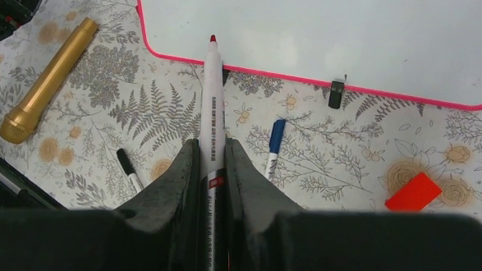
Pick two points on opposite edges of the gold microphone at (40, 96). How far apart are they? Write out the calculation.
Real span ≈ 23.0 cm
Edges: (6, 140), (97, 25)
Span in pixels = √((97 - 6)² + (140 - 25)²) = 147 px
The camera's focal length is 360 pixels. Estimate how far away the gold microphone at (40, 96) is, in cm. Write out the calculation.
Distance from the camera = focal length × real span / span in pixels = 360 × 23.0 / 147 = 56.3 cm
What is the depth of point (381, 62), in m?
0.376
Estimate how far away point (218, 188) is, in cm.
11.5
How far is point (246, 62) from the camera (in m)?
0.447
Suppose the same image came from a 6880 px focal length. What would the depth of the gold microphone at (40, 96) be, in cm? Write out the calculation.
Distance from the camera = focal length × real span / span in pixels = 6880 × 23.0 / 147 = 1076.5 cm
